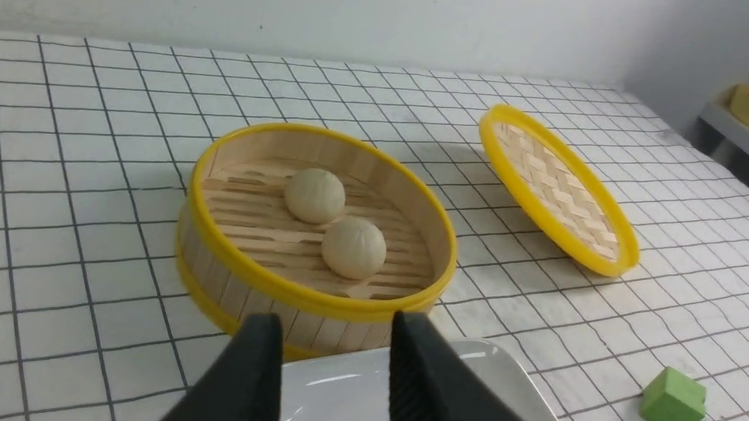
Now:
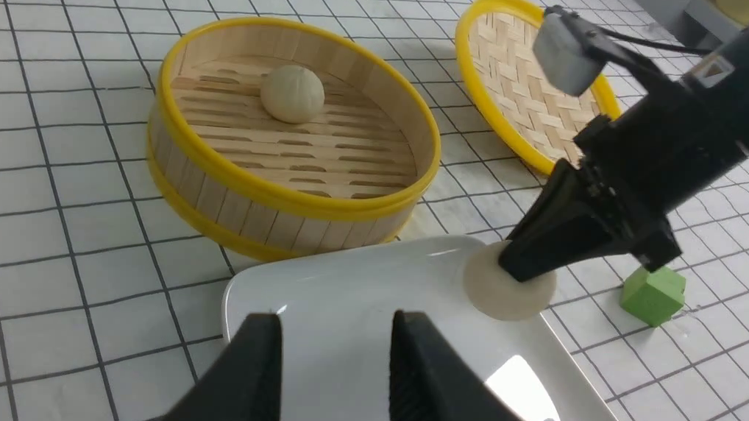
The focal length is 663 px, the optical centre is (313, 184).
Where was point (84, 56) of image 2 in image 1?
[121, 157]
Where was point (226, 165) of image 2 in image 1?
[249, 263]
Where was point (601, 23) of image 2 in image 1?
[615, 129]
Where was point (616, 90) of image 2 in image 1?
[626, 196]
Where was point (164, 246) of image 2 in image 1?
[187, 344]
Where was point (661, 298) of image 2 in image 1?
[681, 408]
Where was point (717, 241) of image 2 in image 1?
[739, 350]
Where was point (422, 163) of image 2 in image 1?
[439, 265]
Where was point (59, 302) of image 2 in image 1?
[85, 397]
